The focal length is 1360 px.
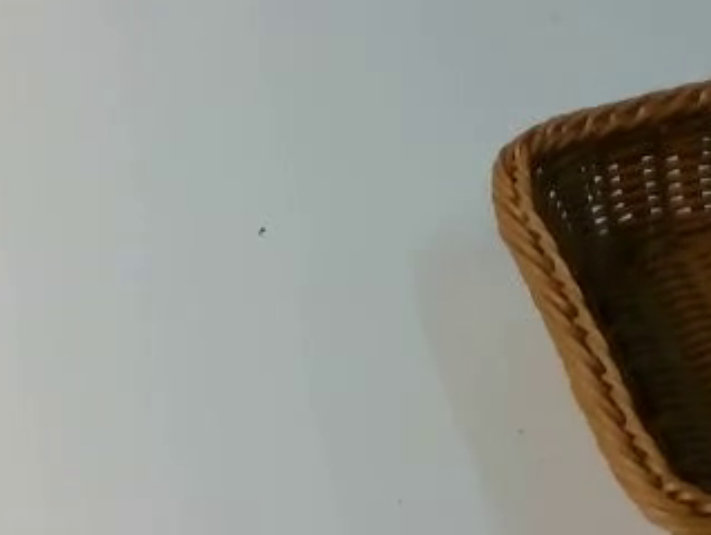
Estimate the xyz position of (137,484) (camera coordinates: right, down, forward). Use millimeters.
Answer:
(-80, 80, 498)

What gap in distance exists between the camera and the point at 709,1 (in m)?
0.68

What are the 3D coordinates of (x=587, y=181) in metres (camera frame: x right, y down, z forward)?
(0.090, -0.033, 0.532)

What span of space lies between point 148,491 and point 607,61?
30.6cm

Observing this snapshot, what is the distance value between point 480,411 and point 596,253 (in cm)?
8.6

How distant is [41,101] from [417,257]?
0.721 feet

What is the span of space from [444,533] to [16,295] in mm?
218

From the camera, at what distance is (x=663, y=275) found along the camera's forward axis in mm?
540

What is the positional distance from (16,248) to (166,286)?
75mm

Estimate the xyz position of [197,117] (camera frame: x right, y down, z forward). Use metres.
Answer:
(-0.075, -0.071, 0.651)

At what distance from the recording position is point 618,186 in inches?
21.13

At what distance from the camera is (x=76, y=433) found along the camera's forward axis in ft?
1.70

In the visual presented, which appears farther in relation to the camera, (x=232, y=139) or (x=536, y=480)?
(x=232, y=139)

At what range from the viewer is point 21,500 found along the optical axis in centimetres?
49.8

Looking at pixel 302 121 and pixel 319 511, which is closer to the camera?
pixel 319 511

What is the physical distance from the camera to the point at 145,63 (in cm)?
68.6

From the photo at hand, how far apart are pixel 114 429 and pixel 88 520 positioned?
1.66 inches

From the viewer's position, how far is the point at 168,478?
0.50m

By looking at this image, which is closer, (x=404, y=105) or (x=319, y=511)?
(x=319, y=511)

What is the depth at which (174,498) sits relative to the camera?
0.49m

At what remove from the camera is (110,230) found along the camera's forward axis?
60.0cm
